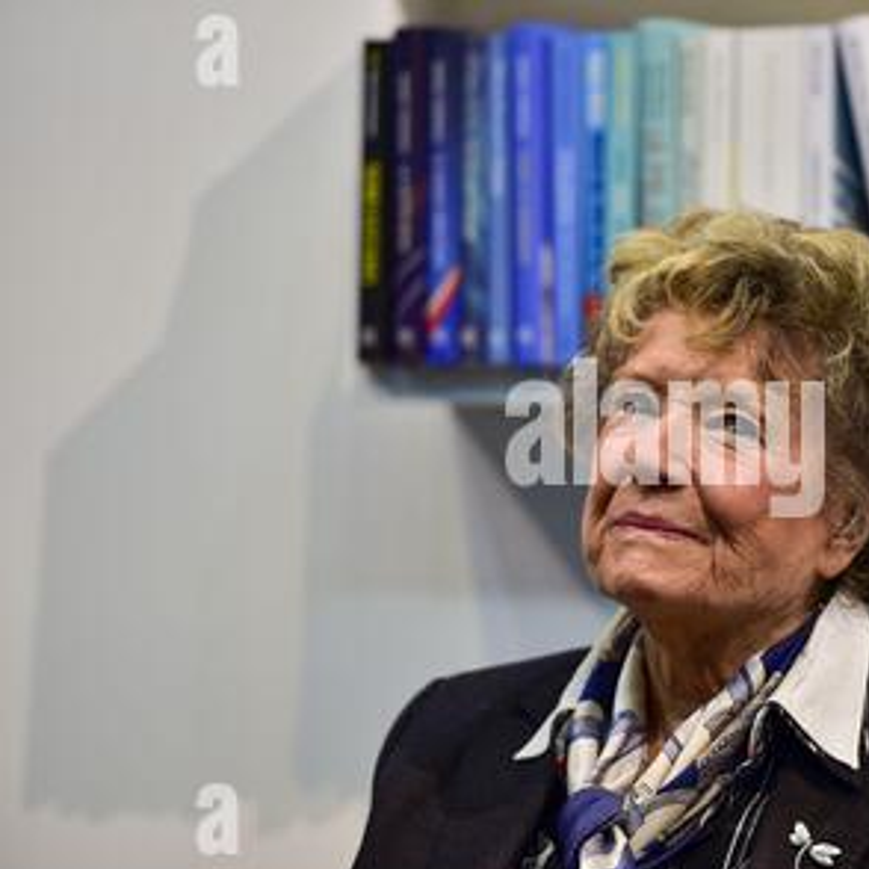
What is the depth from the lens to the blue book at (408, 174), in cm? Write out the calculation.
Edges: (410, 29), (406, 361)
Physical span across the line of sight ≈ 21.0 cm
Apparent span = √((410 - 406)² + (361 - 29)²) = 332 px
Focal length ≈ 2940 px
Depth = focal length · physical span / apparent span = 2940 · 21.0 / 332 = 186.0 cm
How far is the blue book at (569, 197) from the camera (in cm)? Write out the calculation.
Edges: (567, 31), (567, 363)
Physical span across the line of sight ≈ 20.9 cm
Apparent span = 363 - 31 = 332 px
Depth = focal length · physical span / apparent span = 2940 · 20.9 / 332 = 185.1 cm
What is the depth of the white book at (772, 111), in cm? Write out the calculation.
Edges: (768, 28), (768, 212)
Physical span across the line of sight ≈ 11.4 cm
Apparent span = 212 - 28 = 184 px
Depth = focal length · physical span / apparent span = 2940 · 11.4 / 184 = 182.2 cm
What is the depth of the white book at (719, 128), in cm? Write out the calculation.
Edges: (717, 27), (716, 208)
Physical span across the line of sight ≈ 11.3 cm
Apparent span = √((717 - 716)² + (208 - 27)²) = 181 px
Depth = focal length · physical span / apparent span = 2940 · 11.3 / 181 = 183.5 cm
